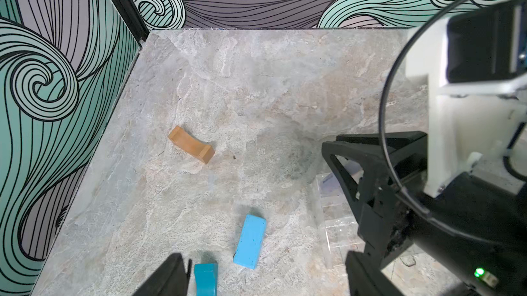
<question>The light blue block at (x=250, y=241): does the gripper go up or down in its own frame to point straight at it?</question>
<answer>down</answer>
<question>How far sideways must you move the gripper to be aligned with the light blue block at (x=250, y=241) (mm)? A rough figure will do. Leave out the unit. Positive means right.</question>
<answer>-20</answer>
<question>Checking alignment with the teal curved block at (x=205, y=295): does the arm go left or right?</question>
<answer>left</answer>
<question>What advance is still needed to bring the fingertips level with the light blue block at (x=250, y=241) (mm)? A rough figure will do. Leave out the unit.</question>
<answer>128</answer>
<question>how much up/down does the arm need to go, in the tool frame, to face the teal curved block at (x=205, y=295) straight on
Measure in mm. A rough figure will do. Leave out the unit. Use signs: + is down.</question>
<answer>190</answer>
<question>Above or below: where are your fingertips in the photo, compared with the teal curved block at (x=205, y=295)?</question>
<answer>above</answer>
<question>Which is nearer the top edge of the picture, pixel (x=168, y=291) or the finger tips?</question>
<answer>the finger tips</answer>
